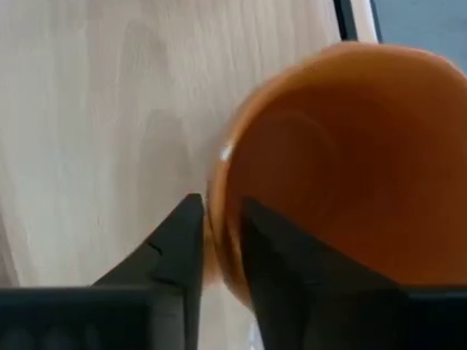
### In this image, how far are the gripper's fingertips from the round orange mug at (x=375, y=166)?
Around 0.076 metres to the round orange mug at (x=375, y=166).

